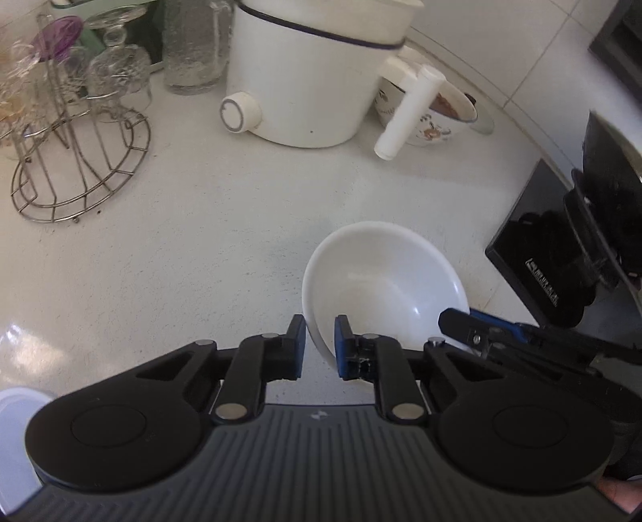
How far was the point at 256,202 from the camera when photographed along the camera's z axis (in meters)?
0.25

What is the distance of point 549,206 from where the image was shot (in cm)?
41.7

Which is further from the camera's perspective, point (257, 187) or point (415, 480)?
point (257, 187)

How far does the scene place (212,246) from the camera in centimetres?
22.2

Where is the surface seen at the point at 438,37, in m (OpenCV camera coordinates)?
(0.326, -0.594, 0.629)

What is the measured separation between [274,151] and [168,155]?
10.7cm

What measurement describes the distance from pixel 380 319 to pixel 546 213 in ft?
1.32

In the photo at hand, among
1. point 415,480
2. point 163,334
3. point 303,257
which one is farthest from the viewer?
point 303,257

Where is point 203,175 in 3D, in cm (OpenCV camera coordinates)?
(-10.6, -6.9, 25.3)

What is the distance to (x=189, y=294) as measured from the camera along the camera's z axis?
19.9 cm

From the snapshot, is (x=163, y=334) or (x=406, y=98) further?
(x=406, y=98)

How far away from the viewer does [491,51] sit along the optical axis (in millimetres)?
547

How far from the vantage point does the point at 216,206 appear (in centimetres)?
24.1

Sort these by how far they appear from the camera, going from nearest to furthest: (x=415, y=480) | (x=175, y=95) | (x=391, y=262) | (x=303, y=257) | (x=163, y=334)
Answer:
1. (x=415, y=480)
2. (x=163, y=334)
3. (x=391, y=262)
4. (x=303, y=257)
5. (x=175, y=95)

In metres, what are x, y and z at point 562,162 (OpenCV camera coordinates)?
(0.613, -0.227, 0.553)

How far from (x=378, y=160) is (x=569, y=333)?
0.27 meters

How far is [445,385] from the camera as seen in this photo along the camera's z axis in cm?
7.1

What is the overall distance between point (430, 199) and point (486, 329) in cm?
20.2

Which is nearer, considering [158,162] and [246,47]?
[246,47]

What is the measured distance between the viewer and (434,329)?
0.20 meters

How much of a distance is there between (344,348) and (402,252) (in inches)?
4.50

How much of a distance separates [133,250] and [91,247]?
0.04 meters

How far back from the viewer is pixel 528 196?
40.3 cm
